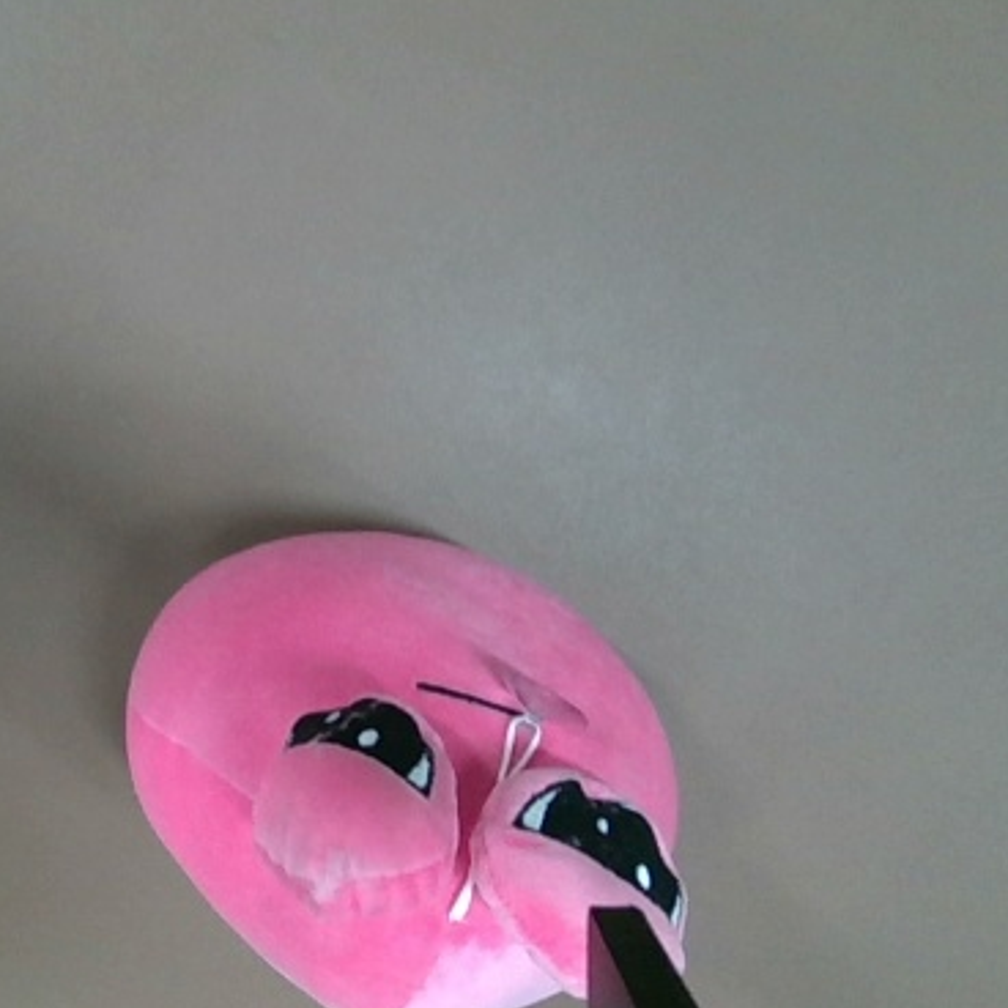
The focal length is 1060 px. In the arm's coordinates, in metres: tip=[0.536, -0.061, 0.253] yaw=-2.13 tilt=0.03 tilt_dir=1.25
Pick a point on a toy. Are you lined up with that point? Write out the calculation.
Toy: pixel (382, 773)
Where the gripper would land: (307, 762)
Offset right in the picture ≈ 0.016 m
Offset up in the picture ≈ -0.002 m
Picture right, in the arm's axes = (cos(yaw), sin(yaw)) = (cos(-2.13), sin(-2.13)) = (-0.531, -0.848)
Picture up, in the arm's axes = (-sin(yaw), cos(yaw)) = (0.848, -0.531)
Move = offset right × picture right + offset up × picture up = 0.016 × (-0.531, -0.848) + (-0.002) × (0.848, -0.531) = (-0.010, -0.013) m
Target = tip + move = (0.536, -0.061) + (-0.010, -0.013) = (0.526, -0.074) m
Length of the move = √((-0.010)² + (-0.013)²) = 0.016 m
Lined up (within 0.02 m)? 0.016 < 0.02, so yes
